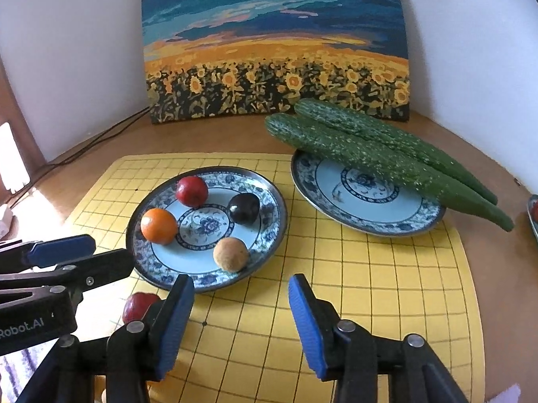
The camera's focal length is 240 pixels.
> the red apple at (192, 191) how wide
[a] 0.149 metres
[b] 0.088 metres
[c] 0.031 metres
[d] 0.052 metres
[c]
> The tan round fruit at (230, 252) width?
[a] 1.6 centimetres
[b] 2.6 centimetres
[b]
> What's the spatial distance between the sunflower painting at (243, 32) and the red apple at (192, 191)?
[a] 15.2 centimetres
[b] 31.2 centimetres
[b]
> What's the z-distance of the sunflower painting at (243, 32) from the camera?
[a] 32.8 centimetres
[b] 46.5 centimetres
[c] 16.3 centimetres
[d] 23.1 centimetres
[a]
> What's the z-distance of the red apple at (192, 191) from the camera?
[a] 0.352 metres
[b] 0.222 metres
[b]
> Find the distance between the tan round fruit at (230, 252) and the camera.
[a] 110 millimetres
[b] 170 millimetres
[b]
